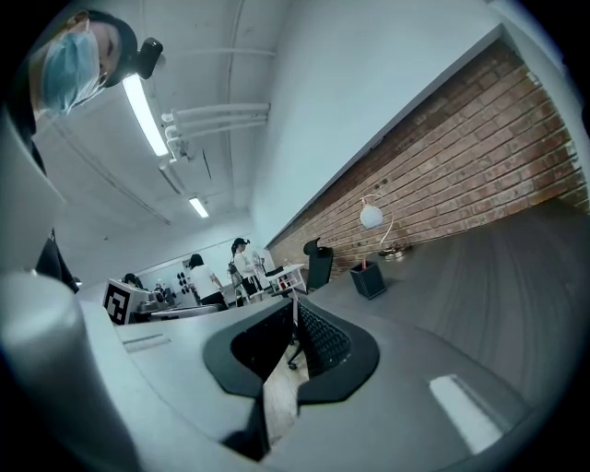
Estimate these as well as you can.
the holder at (x=371, y=280) distance to camera ... 46 cm
point (x=348, y=252) depth estimate ... 130 cm
camera depth of point (x=185, y=246) ... 381 cm
the holder at (x=371, y=280) ↔ point (x=344, y=198) distance ... 84 cm
